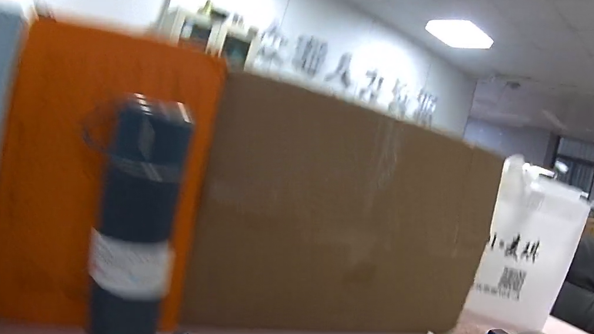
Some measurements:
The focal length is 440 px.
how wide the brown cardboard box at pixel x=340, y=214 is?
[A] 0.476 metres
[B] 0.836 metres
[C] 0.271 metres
C

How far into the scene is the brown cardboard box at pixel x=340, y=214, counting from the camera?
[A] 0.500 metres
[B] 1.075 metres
A

